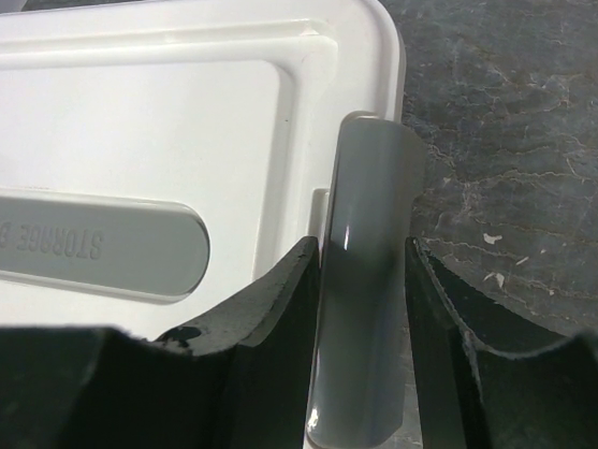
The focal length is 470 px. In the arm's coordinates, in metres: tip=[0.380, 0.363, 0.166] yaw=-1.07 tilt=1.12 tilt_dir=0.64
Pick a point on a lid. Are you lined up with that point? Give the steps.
Lid: pixel (127, 124)
Where the gripper would land, going straight down: (362, 244)
Offset right in the picture ≈ -0.110 m
Offset up in the picture ≈ 0.057 m
Picture right, in the arm's axes = (cos(yaw), sin(yaw)) = (cos(-1.07), sin(-1.07)) = (0.480, -0.877)
Picture up, in the arm's axes = (-sin(yaw), cos(yaw)) = (0.877, 0.480)
Move = offset right × picture right + offset up × picture up = -0.110 × (0.480, -0.877) + 0.057 × (0.877, 0.480) = (-0.003, 0.124) m
New position = tip + move = (0.380, 0.363) + (-0.003, 0.124) = (0.377, 0.487) m
Length of the move = √((-0.003)² + 0.124²) = 0.124 m
Lined up (within 0.02 m)? 0.124 ≥ 0.02, so no
